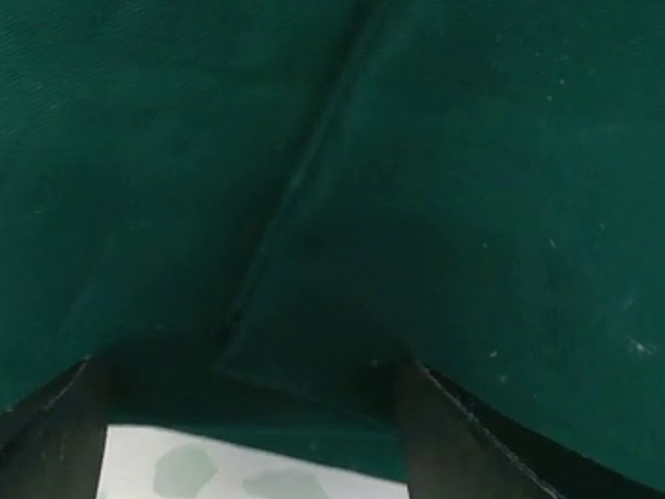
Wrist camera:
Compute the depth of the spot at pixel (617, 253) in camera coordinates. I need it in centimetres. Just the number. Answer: 13.7
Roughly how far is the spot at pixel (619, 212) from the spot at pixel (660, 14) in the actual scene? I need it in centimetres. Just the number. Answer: 3.3
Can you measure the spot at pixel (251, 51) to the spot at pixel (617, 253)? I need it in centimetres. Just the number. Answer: 7.4
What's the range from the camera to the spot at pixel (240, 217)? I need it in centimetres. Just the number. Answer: 13.9
